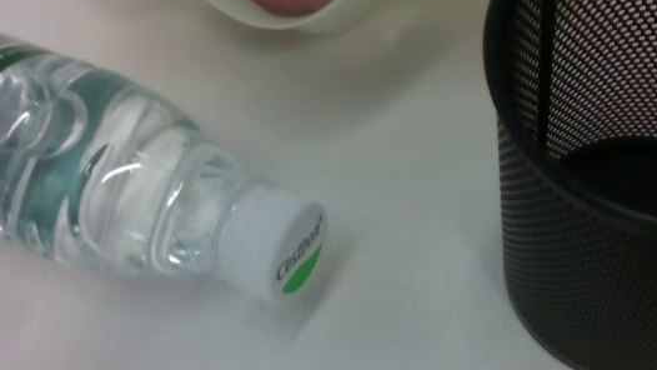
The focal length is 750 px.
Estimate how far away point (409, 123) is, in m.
0.263
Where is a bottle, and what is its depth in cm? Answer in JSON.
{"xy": [115, 185], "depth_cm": 21.2}
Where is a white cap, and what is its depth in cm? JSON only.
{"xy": [272, 236], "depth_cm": 20.5}
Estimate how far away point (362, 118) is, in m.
0.267
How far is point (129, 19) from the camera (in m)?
0.299
